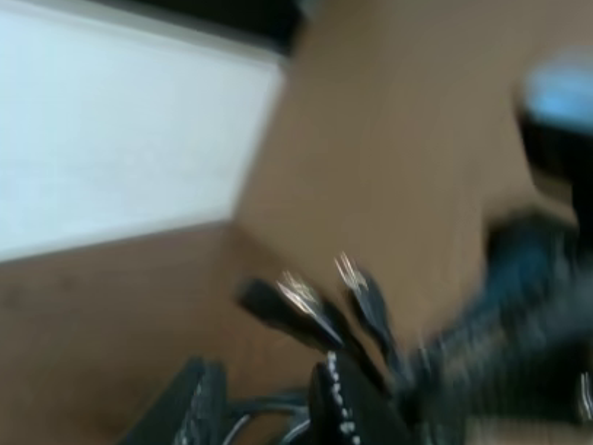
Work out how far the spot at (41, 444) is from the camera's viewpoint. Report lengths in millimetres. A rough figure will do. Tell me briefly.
Maybe 457 mm.
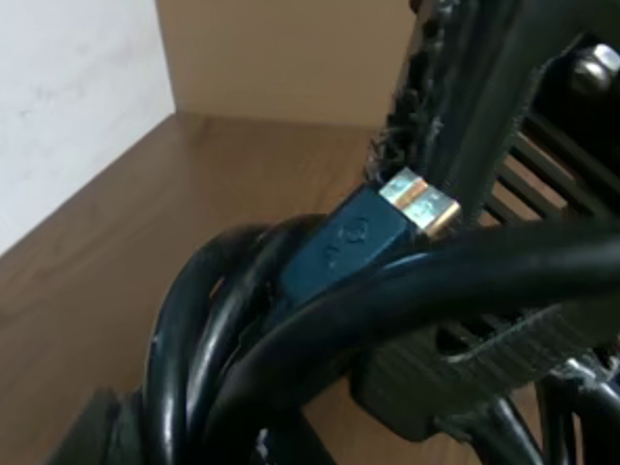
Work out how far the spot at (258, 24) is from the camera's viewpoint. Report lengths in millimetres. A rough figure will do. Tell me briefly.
Maybe 894 mm.
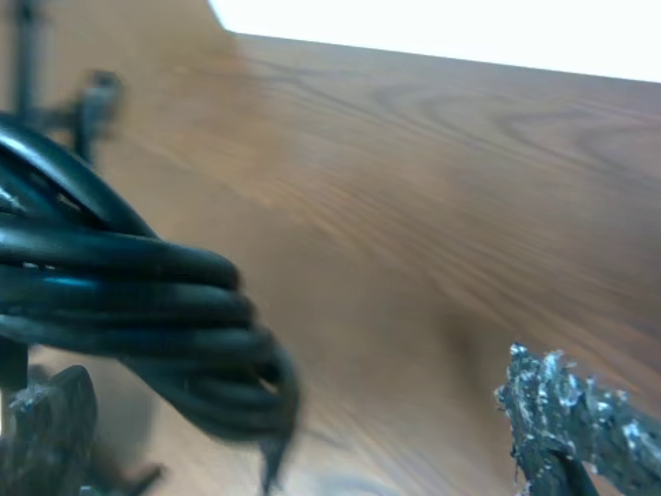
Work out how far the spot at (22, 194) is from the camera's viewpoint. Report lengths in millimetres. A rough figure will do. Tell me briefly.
Maybe 94 mm.
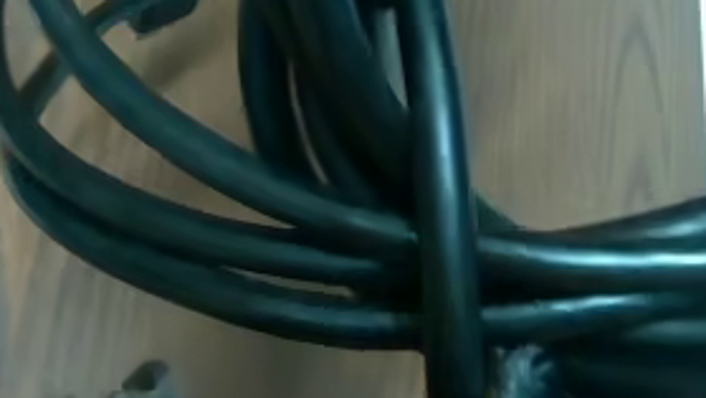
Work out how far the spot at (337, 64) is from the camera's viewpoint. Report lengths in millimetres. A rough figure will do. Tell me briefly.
Maybe 94 mm.
